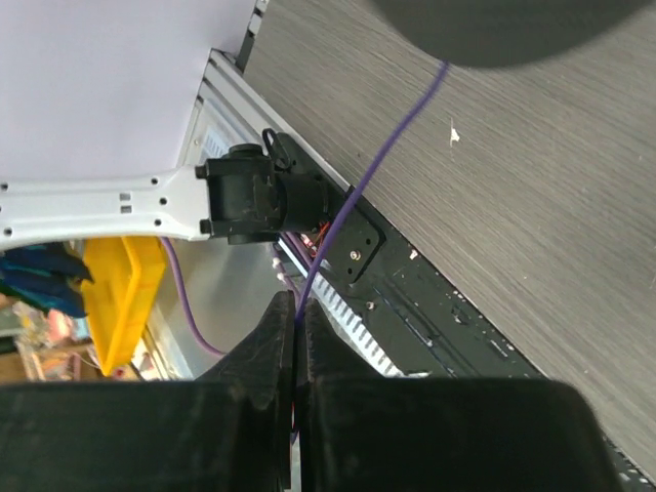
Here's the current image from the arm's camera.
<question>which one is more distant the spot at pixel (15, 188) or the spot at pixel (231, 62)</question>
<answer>the spot at pixel (231, 62)</answer>
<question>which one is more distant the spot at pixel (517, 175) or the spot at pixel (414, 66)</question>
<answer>the spot at pixel (414, 66)</answer>
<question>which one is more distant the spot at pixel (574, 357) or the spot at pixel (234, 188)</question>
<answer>the spot at pixel (234, 188)</answer>
